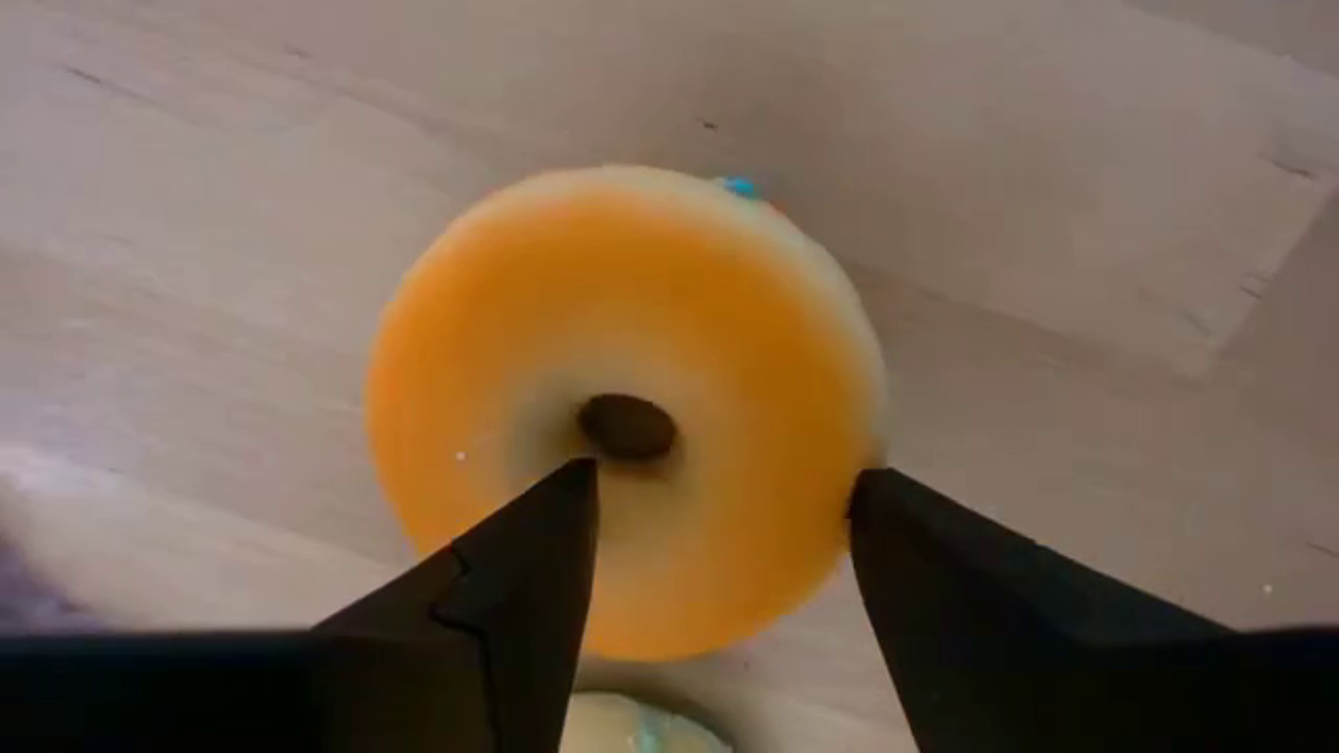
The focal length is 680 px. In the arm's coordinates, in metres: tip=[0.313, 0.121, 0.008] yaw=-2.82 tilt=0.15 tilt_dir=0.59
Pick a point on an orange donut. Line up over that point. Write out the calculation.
Orange donut: at (630, 398)
Where the gripper would land: (731, 486)
Offset right in the image ≈ -0.016 m
Offset up in the image ≈ 0.015 m
Image right, in the arm's axes = (cos(yaw), sin(yaw)) = (cos(-2.82), sin(-2.82)) = (-0.949, -0.316)
Image up, in the arm's axes = (-sin(yaw), cos(yaw)) = (0.316, -0.949)
Move = offset right × image right + offset up × image up = -0.016 × (-0.949, -0.316) + 0.015 × (0.316, -0.949) = (0.020, -0.009) m
Target = tip + move = (0.313, 0.121) + (0.020, -0.009) = (0.333, 0.112) m
Length of the move = √(0.020² + (-0.009)²) = 0.022 m
Already lined up (within 0.02 m)? 0.022 ≥ 0.02, so no
